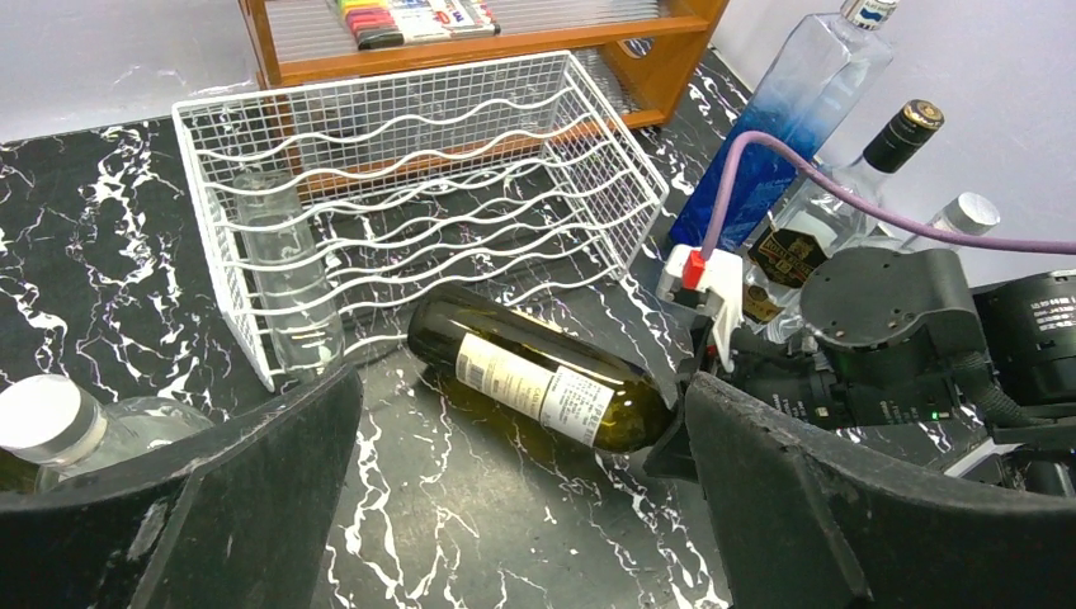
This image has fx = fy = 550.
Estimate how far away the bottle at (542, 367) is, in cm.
44.4
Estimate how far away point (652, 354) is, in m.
0.57
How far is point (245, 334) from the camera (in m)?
0.45
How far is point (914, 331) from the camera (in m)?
0.25
